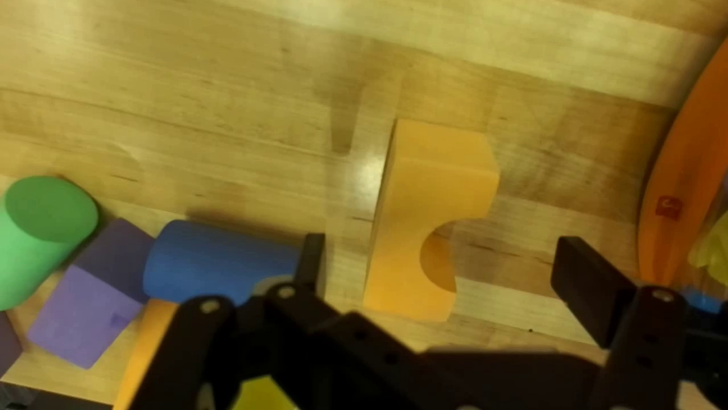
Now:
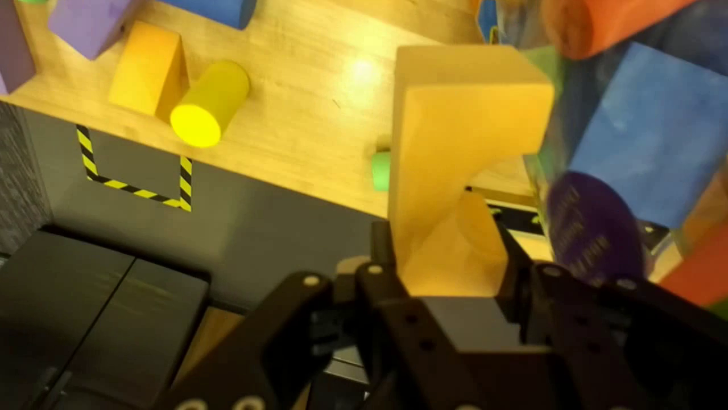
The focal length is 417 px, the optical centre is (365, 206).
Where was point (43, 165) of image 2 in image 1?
hidden
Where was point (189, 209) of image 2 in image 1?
hidden
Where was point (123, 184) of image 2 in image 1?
hidden
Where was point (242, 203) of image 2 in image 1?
hidden
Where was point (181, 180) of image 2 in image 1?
hidden
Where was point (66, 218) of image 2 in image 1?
hidden
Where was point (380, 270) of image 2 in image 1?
on the gripper
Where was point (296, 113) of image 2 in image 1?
hidden
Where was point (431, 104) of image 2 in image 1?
moved
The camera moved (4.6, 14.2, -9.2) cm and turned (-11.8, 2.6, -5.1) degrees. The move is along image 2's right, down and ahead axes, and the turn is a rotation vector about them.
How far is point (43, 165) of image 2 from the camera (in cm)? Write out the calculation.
In image 1: hidden, so can't triangulate
Depth by eye: about 171.6 cm
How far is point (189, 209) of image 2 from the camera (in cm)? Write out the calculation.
In image 1: hidden, so can't triangulate
Depth by eye: about 180.3 cm
